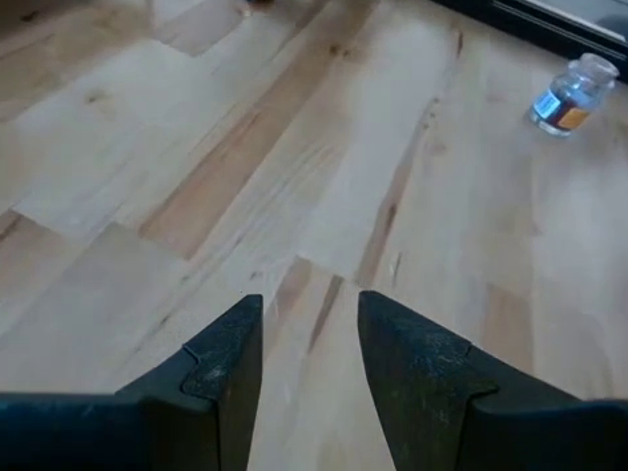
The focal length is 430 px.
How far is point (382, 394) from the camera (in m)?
0.088
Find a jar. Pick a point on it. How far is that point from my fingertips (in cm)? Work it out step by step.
Where the fingertips would meet: at (306, 312), depth ≈ 11.0 cm
Jar: at (566, 103), depth ≈ 35.9 cm
Ahead = object depth - fingertip depth = 35.9 - 11.0 = 24.9 cm
Right of the fingertips ≈ 24.2 cm
Down from the fingertips ≈ -13.2 cm
Total distance = √(ahead² + right² + down²) = √(24.9² + 24.2² + (-13.2)²) = 37.1 cm
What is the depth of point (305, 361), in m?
0.191
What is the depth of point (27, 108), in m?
0.247
